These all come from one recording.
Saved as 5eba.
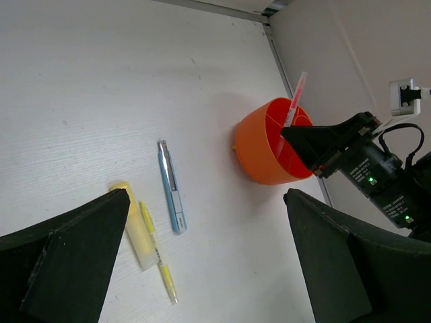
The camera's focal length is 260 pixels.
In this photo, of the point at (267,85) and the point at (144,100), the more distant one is the point at (267,85).
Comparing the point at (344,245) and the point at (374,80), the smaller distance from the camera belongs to the point at (344,245).
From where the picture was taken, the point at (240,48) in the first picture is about 583 mm away.
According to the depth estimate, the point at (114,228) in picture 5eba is 129 mm from the camera.
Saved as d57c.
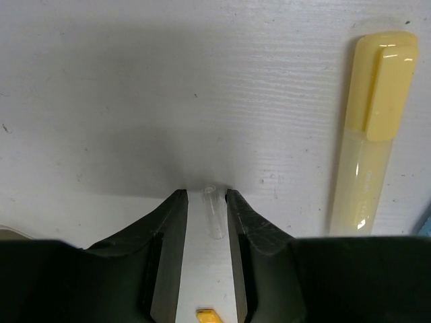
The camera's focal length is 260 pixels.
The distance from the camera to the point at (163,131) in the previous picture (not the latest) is 413 mm.
